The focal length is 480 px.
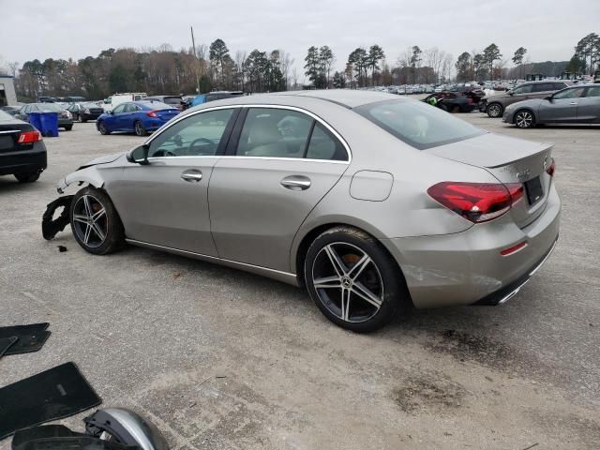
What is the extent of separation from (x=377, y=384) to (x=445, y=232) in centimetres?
93

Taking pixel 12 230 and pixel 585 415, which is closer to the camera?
pixel 585 415

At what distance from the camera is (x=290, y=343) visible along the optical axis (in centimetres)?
316

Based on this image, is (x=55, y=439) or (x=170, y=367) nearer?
(x=55, y=439)

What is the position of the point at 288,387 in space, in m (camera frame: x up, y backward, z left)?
(-0.91, -2.69, 0.07)

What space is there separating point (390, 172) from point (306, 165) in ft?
2.07

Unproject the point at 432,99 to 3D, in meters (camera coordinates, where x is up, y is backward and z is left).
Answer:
(6.89, -26.58, -7.30)

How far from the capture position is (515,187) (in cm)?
279

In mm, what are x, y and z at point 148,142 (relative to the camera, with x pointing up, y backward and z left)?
(744, -4379, 1373)

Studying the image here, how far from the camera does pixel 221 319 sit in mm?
3518

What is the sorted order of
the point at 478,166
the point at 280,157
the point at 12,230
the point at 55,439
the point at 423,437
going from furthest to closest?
the point at 12,230 → the point at 280,157 → the point at 478,166 → the point at 423,437 → the point at 55,439

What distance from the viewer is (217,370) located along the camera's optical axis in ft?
9.42

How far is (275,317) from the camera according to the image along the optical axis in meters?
3.53

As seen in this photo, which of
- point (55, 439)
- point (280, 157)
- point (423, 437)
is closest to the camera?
point (55, 439)

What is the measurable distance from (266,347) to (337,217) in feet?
3.14

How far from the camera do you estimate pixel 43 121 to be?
20.7m

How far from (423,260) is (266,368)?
112cm

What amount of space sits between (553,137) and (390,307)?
13427 mm

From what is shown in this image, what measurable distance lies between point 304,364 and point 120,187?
2621 millimetres

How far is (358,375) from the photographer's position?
2.78 metres

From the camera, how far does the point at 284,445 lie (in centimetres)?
225

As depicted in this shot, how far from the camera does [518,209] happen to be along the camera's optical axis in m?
2.84

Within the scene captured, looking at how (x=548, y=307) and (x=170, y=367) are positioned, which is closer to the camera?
(x=170, y=367)
